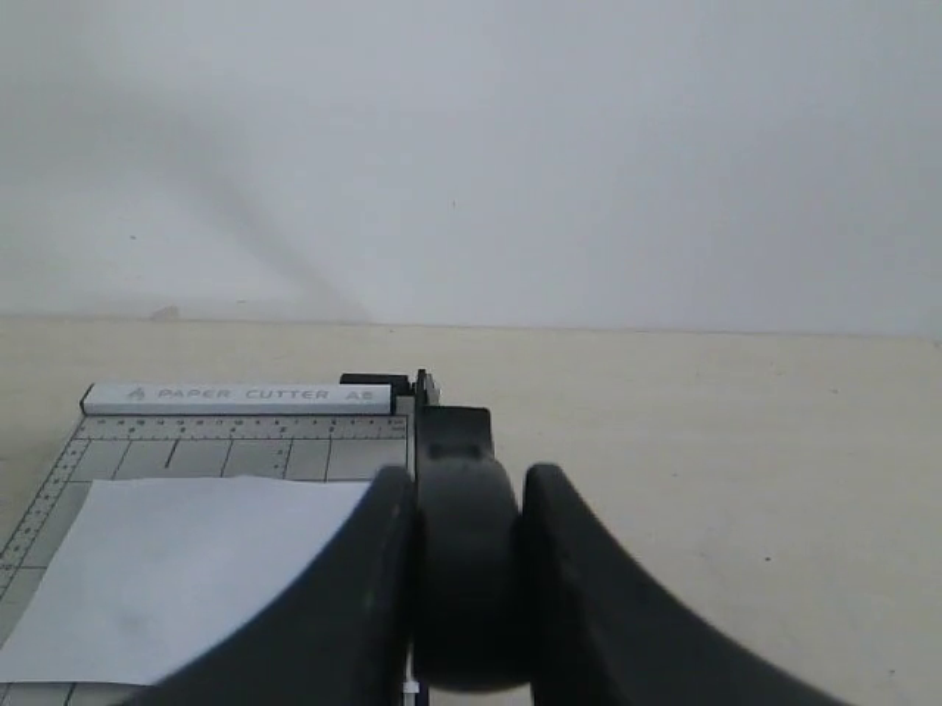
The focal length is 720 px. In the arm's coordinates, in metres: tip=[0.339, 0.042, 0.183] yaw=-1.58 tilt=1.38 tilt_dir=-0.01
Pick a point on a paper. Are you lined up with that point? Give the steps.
Paper: at (193, 565)
Spot straight below the gripper: (465, 515)
Gap right in the image ≈ -0.109 m
Gap up in the image ≈ 0.124 m, ignoring height (the point only appears below the landing spot because of the viewpoint)
Image right, in the arm's axes = (cos(yaw), sin(yaw)) = (cos(-1.58), sin(-1.58)) = (-0.009, -1.000)
Image up, in the arm's axes = (-sin(yaw), cos(yaw)) = (1.000, -0.009)
Move = gap right × image right + gap up × image up = -0.109 × (-0.009, -1.000) + 0.124 × (1.000, -0.009) = (0.125, 0.108) m
Goal = tip + move = (0.339, 0.042) + (0.125, 0.108) = (0.464, 0.150) m
Length of the move = √(0.125² + 0.108²) = 0.165 m
Lined up (within 0.02 m)? 0.165 ≥ 0.02, so no
